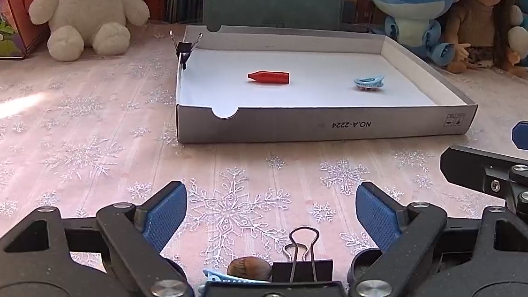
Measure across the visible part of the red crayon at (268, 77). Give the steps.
Physical size ≈ 4.6 cm
Opposite edges: (247, 76), (288, 78)
Apparent size = sqrt((288 - 247)^2 + (78 - 76)^2) = 41 px
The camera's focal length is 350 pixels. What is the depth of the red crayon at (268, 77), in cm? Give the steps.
Depth = focal length * physical size / apparent size = 350 * 4.6 / 41 = 39.3 cm
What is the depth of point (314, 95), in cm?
37.9
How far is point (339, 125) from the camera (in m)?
0.298
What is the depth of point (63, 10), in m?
0.393
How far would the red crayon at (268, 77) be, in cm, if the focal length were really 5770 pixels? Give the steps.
Depth = focal length * physical size / apparent size = 5770 * 4.6 / 41 = 647.4 cm
